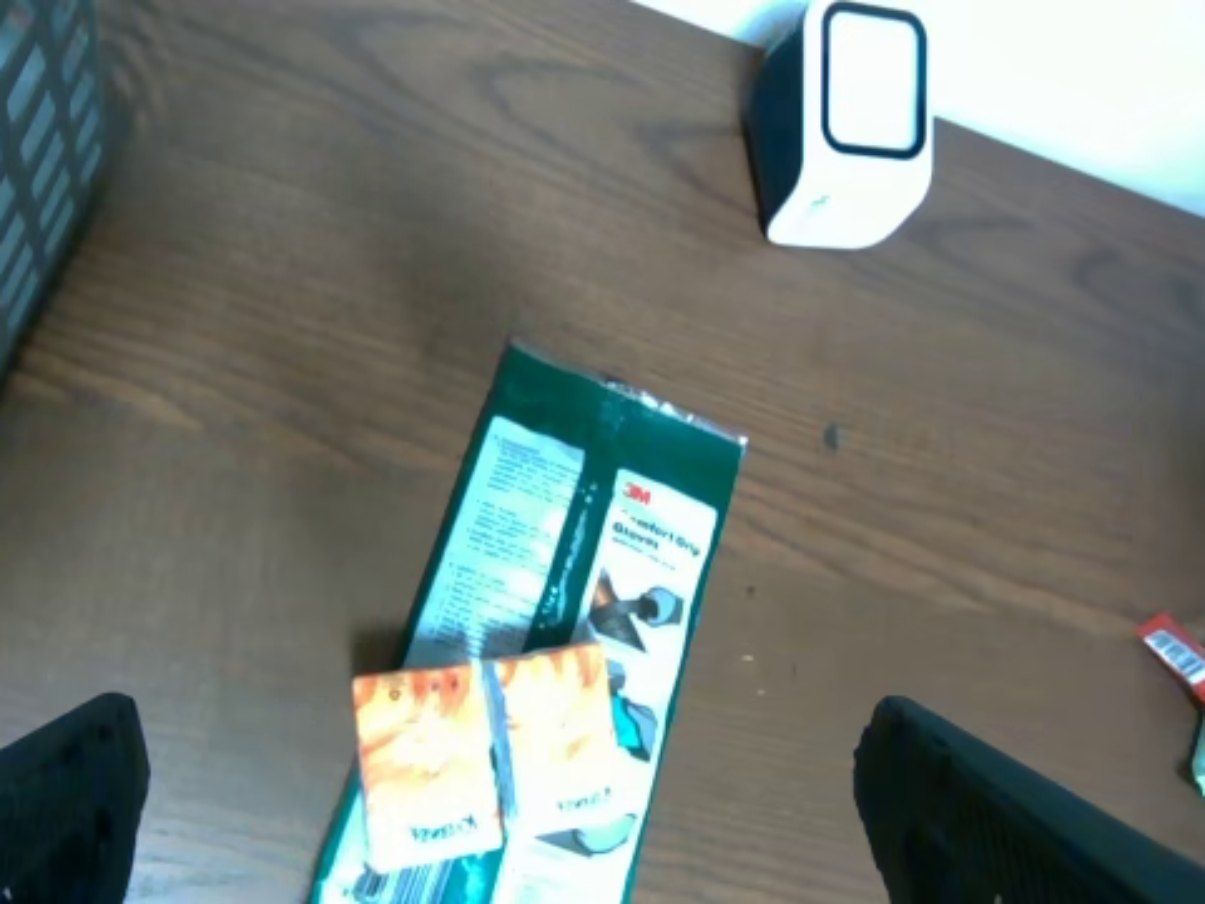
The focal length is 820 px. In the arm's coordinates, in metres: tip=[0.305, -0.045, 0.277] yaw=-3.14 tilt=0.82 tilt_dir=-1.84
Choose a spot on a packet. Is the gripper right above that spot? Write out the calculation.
Packet: pixel (576, 543)
Spot straight below the gripper: (306, 728)
Error right in the image: about 0.122 m
Error up in the image: about 0.090 m
Image right, in the arm's axes = (cos(yaw), sin(yaw)) = (cos(-3.14), sin(-3.14)) = (-1.000, -0.002)
Image up, in the arm's axes = (-sin(yaw), cos(yaw)) = (0.002, -1.000)
Move = error right * image right + error up * image up = 0.122 * (-1.000, -0.002) + 0.090 * (0.002, -1.000) = (-0.122, -0.090) m
Target = tip + move = (0.305, -0.045) + (-0.122, -0.090) = (0.183, -0.135) m
Length of the move = sqrt((-0.122)^2 + (-0.090)^2) = 0.152 m
Lined up (within 0.02 m)? 0.152 >= 0.02, so no
